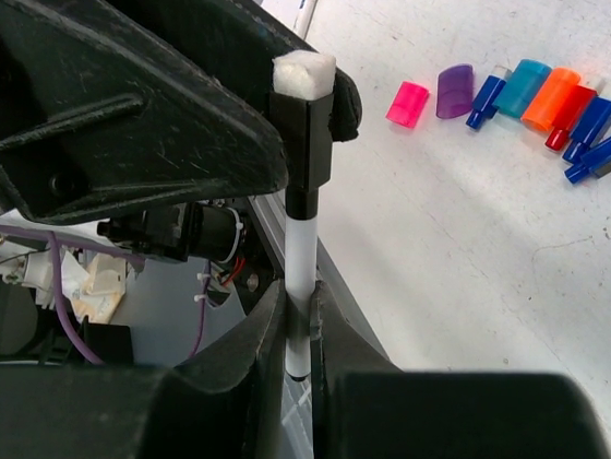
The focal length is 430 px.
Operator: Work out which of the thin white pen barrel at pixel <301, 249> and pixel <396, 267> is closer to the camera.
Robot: Going with the thin white pen barrel at pixel <301, 249>.
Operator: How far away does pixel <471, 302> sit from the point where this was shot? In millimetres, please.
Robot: I'd estimate 262mm.
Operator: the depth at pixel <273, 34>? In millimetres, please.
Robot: Close to 112mm.
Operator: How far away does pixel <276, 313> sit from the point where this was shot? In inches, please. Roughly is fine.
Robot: Roughly 4in.
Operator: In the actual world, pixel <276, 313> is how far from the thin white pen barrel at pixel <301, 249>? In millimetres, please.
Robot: About 19mm, straight-line.
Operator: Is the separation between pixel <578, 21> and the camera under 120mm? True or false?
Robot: false
